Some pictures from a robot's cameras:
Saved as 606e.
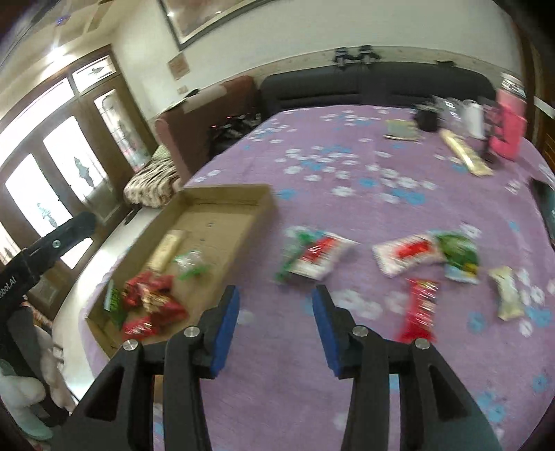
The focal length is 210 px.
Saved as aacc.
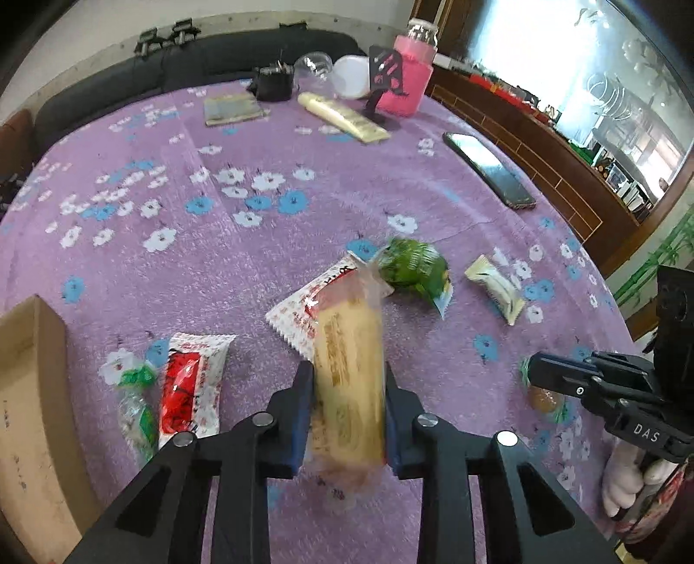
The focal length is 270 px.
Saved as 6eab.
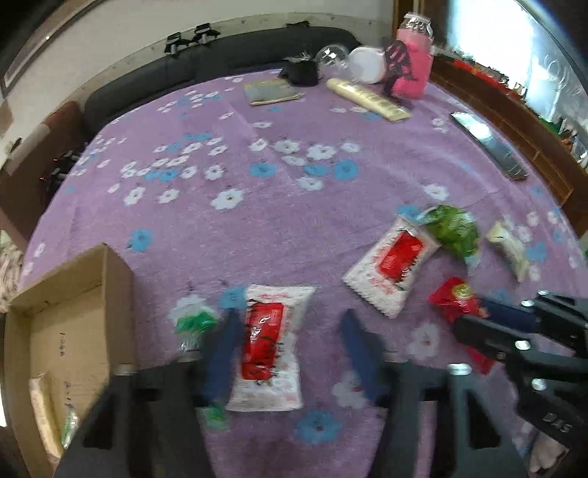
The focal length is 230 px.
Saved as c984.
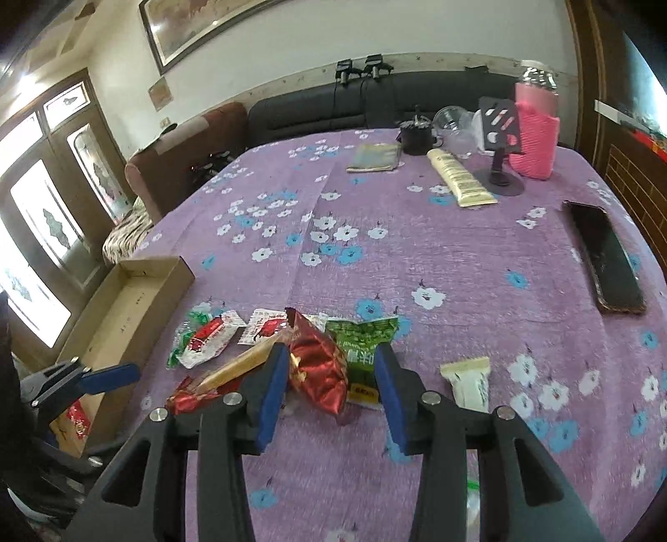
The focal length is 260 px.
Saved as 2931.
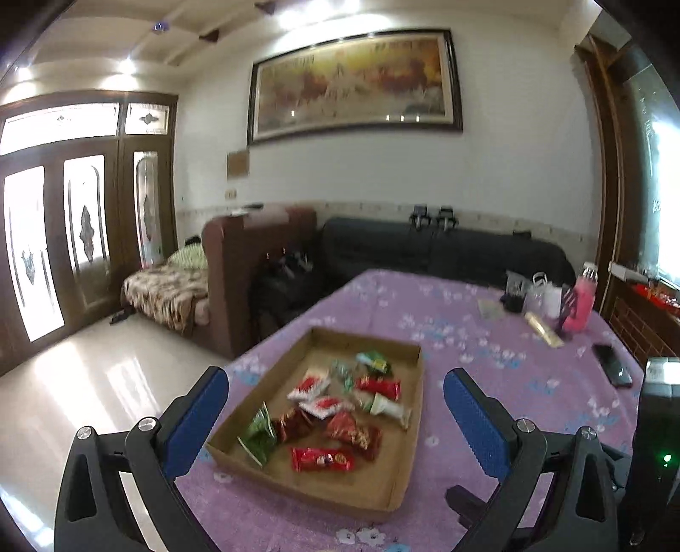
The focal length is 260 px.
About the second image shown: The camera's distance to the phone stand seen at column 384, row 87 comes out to 28.2 cm.
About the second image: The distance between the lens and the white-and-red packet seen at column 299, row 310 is 14.7 cm.
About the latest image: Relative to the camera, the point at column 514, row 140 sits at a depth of 127.4 cm.
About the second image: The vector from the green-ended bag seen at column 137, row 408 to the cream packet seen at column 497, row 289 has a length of 23.4 cm.
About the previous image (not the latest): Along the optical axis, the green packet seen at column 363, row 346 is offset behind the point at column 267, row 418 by 8.2 cm.
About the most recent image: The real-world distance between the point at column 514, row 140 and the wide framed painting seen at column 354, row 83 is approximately 127.7 cm.
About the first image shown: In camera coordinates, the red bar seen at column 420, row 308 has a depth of 14.1 cm.
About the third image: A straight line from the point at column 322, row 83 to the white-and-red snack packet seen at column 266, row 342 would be 44.3 cm long.
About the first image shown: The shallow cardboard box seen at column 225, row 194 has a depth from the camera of 33.5 cm.
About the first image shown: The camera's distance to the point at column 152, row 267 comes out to 28.1 cm.
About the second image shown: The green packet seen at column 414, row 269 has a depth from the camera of 15.4 cm.
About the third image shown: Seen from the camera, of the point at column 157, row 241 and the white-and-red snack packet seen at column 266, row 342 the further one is the point at column 157, row 241.
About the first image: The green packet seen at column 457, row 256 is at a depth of 14.8 cm.
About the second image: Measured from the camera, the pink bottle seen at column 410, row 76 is 28.6 cm away.
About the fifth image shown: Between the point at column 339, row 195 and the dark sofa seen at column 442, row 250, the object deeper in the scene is the point at column 339, row 195.
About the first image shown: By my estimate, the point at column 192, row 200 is 38.2 cm from the camera.
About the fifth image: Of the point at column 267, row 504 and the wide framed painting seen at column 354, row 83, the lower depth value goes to the point at column 267, row 504.
